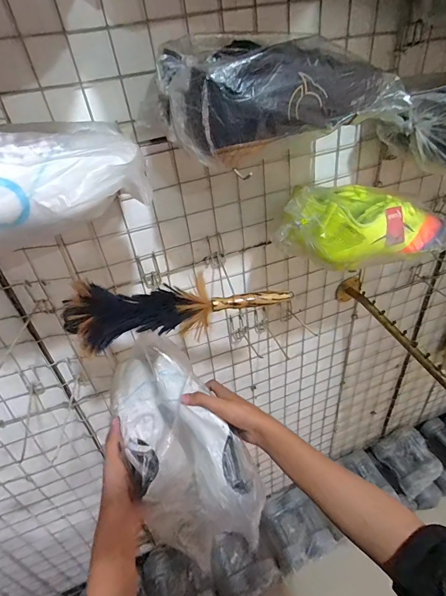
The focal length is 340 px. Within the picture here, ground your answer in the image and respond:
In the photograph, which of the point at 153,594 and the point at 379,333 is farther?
the point at 153,594

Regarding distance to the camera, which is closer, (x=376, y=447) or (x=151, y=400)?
(x=151, y=400)

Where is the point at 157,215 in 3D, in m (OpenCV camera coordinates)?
(-0.109, -0.137, 0.567)

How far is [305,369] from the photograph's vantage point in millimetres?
967

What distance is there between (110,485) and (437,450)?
4.742ft

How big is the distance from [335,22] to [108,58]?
0.330m

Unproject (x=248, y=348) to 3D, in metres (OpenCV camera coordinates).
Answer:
(0.061, 0.121, 0.832)

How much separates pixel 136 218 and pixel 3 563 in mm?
1064

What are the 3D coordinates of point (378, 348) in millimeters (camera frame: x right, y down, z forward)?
(467, 153, 1031)

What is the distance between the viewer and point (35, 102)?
43.1cm

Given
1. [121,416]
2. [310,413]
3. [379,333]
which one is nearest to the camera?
[121,416]

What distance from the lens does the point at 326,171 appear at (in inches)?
25.60

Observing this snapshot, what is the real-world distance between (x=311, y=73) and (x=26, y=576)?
1.434 meters

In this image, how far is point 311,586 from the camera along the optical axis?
1.128 meters

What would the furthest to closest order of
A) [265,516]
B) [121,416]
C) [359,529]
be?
1. [265,516]
2. [121,416]
3. [359,529]

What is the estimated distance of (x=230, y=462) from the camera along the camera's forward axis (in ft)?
1.540

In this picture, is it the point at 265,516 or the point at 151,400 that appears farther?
the point at 265,516

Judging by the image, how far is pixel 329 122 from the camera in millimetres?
387

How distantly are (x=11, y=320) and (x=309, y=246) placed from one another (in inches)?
19.87

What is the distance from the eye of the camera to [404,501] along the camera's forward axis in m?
1.243

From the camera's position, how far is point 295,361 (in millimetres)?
924

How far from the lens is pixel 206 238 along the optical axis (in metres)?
0.622

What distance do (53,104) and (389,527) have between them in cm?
65.8
